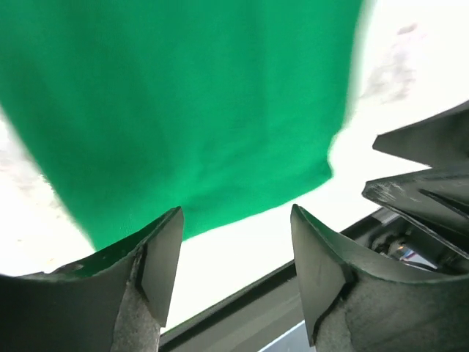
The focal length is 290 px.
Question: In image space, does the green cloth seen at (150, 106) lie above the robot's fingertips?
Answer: Yes.

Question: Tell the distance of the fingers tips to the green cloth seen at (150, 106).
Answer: The fingertips are 8.8 cm from the green cloth seen at (150, 106).

